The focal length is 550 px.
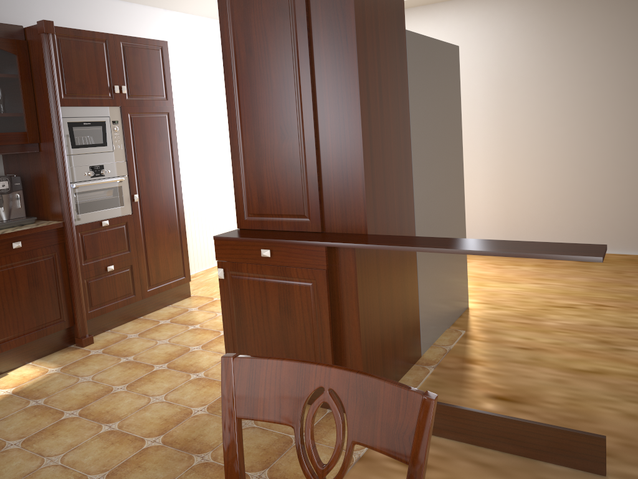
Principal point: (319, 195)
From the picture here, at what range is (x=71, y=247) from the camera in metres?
3.46

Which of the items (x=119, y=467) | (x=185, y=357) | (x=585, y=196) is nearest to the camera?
(x=119, y=467)

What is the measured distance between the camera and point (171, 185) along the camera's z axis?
168 inches

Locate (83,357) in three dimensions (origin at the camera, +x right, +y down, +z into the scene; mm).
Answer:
(-1428, 985, 3345)

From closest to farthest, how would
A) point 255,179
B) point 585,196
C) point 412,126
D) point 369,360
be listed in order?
point 369,360 → point 255,179 → point 412,126 → point 585,196

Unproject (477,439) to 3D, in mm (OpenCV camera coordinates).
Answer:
(624, 959, 2167)

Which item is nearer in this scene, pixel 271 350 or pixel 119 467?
pixel 119 467

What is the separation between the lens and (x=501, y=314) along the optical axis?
11.9ft

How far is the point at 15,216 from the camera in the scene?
344cm

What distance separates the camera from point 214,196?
5.53 meters

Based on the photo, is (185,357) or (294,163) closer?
(294,163)

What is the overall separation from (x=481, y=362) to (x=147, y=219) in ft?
8.25

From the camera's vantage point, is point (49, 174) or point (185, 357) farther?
point (49, 174)

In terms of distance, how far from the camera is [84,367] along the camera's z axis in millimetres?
3191

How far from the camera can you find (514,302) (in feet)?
12.6

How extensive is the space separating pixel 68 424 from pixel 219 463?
860 mm

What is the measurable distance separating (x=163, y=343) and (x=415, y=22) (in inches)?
157

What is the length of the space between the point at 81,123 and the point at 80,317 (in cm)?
125

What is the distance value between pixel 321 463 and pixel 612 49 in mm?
5009

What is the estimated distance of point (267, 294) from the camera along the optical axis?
2.55 meters

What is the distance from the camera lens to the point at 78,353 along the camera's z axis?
341 centimetres

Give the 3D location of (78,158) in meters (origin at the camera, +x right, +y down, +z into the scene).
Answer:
(-1.56, -0.24, 3.59)

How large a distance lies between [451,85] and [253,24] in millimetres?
1441
